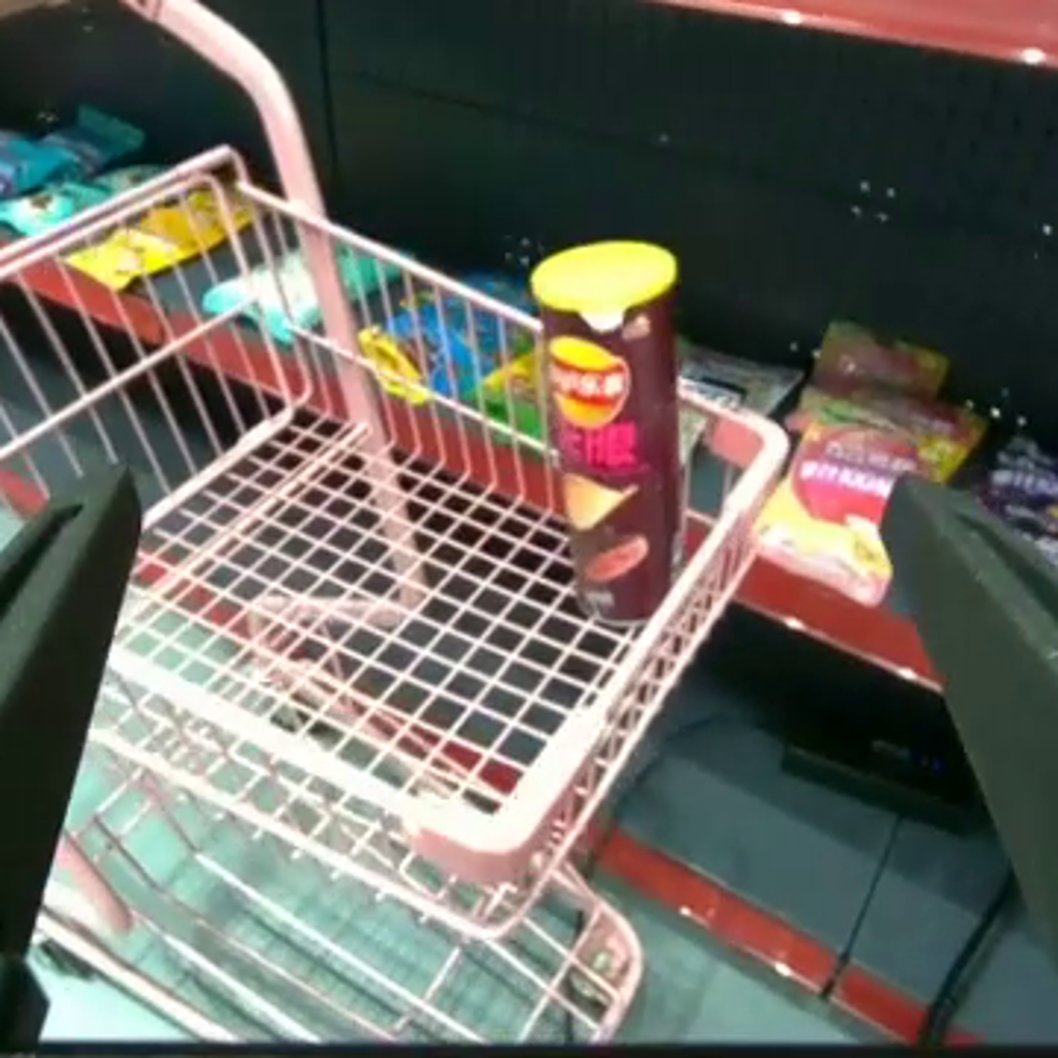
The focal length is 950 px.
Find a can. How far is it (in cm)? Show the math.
Position in the image: (612, 480)
Opposite edges: (602, 242), (618, 621)
Size in the image = √((618 - 602)² + (621 - 242)²) = 379 px
Physical size ≈ 21.0 cm
Depth = focal length × physical size / size in the image = 950 × 21.0 / 379 = 52.6 cm
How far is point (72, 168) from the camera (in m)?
1.220
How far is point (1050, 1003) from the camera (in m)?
0.885
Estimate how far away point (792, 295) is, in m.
0.904
